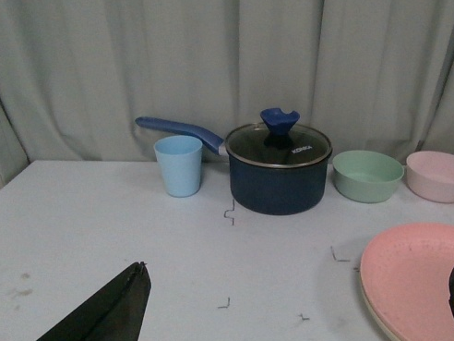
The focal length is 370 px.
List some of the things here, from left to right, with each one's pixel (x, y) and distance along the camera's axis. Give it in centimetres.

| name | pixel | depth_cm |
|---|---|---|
| light blue cup | [178, 157] | 56.4 |
| dark blue saucepan | [279, 165] | 51.9 |
| green bowl | [359, 176] | 68.0 |

